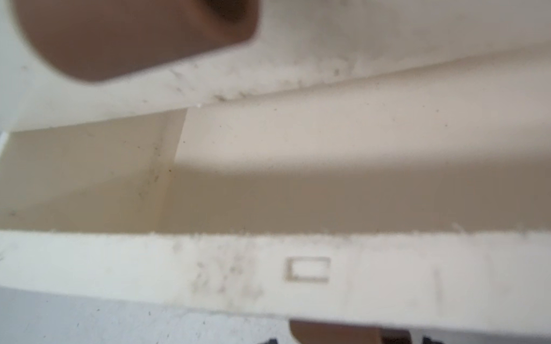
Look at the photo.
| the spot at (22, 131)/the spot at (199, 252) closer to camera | the spot at (199, 252) |
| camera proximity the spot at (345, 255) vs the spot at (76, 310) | the spot at (345, 255) |
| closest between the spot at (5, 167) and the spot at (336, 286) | the spot at (336, 286) |
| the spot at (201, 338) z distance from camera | 16 cm |
